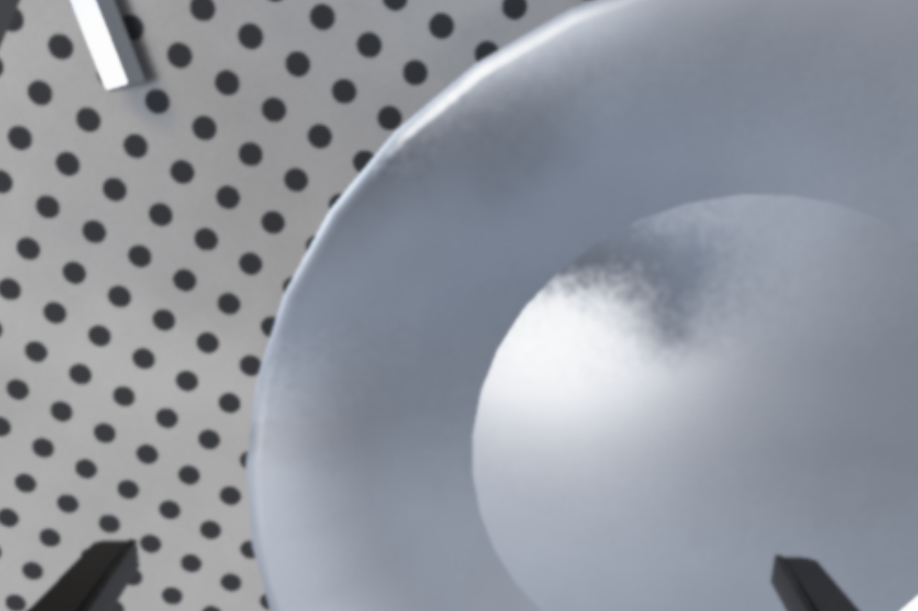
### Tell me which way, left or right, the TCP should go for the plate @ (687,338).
right

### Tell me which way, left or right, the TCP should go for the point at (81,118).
left

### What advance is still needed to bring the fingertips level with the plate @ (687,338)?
2.1 inches

